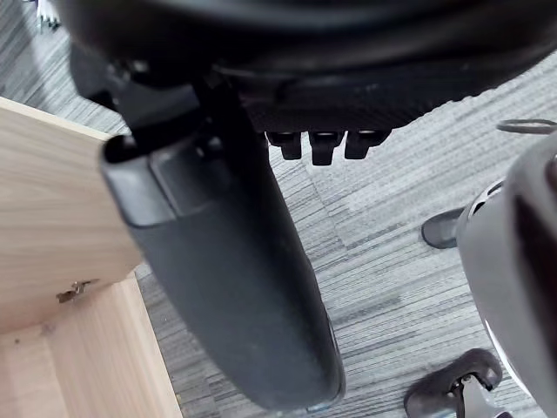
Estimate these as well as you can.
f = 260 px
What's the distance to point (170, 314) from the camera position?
Roughly 728 millimeters.

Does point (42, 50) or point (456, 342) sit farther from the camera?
Point (42, 50) sits farther back.

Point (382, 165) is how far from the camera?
Looks like 563 millimeters.

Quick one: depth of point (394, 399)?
538 millimeters from the camera.

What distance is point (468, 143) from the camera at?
Estimated at 514 millimeters.

